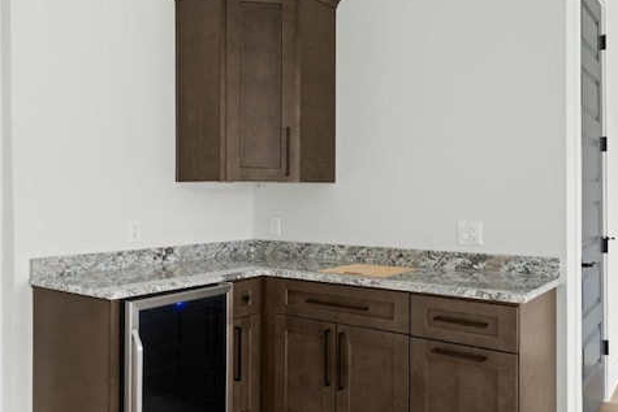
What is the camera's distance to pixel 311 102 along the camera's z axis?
3232 mm

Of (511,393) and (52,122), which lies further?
(52,122)

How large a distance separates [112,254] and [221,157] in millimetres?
740

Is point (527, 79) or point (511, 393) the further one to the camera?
point (527, 79)

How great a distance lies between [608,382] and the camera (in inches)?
142

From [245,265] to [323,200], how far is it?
672 mm

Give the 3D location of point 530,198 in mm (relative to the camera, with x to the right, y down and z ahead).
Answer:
(1047, -36, 2787)

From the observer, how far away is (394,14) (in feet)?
10.5

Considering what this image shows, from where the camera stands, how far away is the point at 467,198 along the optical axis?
297 centimetres

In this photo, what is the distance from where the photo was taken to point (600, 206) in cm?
350

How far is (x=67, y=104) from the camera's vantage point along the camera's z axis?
8.98 feet

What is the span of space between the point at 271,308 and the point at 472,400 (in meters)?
1.08

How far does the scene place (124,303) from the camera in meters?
2.28

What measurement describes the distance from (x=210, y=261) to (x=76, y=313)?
105 centimetres

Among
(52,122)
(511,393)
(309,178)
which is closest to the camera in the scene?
(511,393)

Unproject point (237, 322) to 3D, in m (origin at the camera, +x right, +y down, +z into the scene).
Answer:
(-0.35, 0.57, 2.82)

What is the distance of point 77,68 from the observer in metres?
2.79

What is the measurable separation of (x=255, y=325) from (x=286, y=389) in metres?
0.35

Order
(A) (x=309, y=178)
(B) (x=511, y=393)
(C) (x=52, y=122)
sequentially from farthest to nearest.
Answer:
(A) (x=309, y=178) → (C) (x=52, y=122) → (B) (x=511, y=393)

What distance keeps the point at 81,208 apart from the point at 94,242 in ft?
0.59

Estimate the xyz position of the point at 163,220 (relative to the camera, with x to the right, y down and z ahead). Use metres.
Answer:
(-0.81, 0.08, 3.22)

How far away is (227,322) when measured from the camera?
2702 mm

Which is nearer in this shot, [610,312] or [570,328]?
[570,328]
